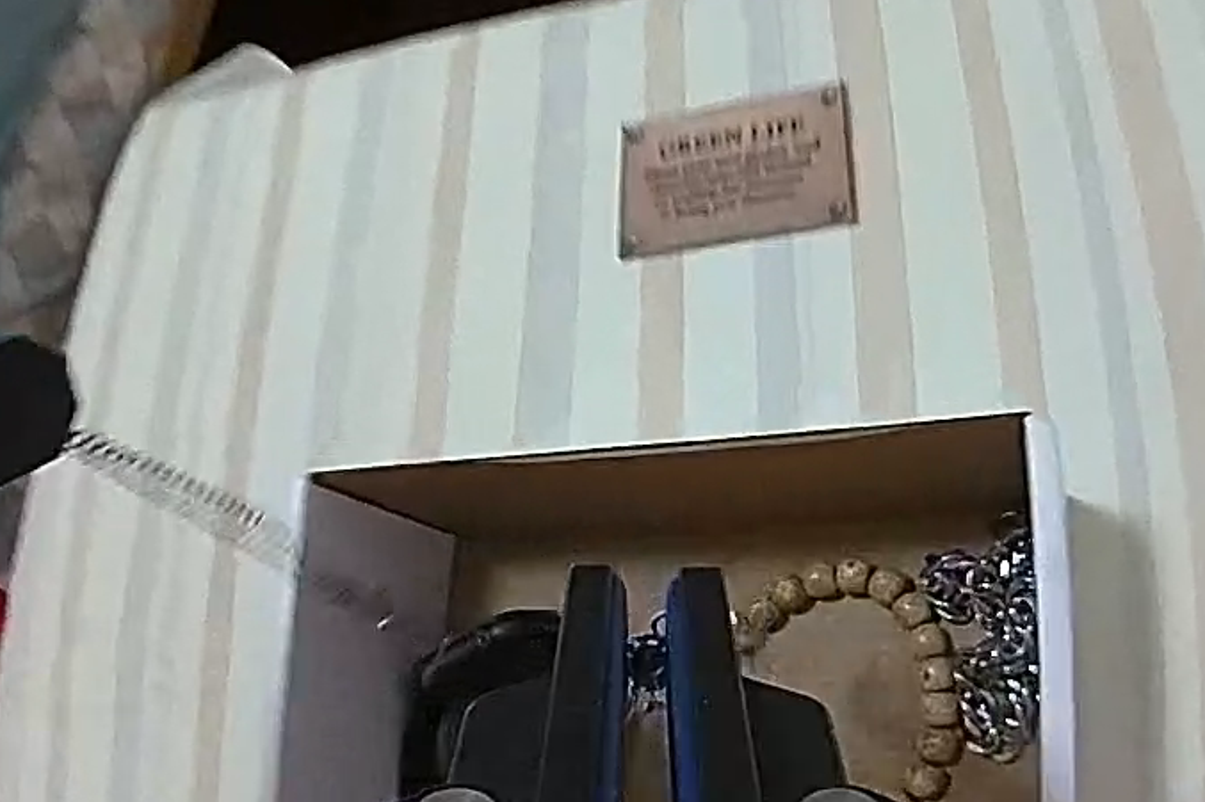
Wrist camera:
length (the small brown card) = 73 mm
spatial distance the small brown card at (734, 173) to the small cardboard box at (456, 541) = 138 mm
